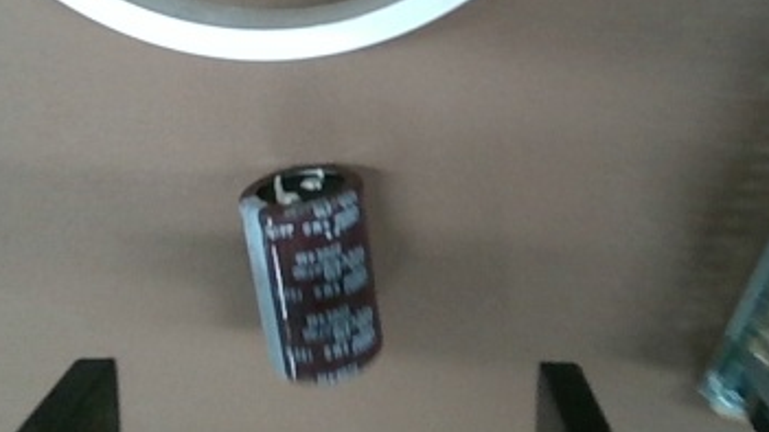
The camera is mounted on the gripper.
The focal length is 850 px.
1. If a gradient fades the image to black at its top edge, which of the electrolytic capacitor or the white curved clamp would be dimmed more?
the white curved clamp
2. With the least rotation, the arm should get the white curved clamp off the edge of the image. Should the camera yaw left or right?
right
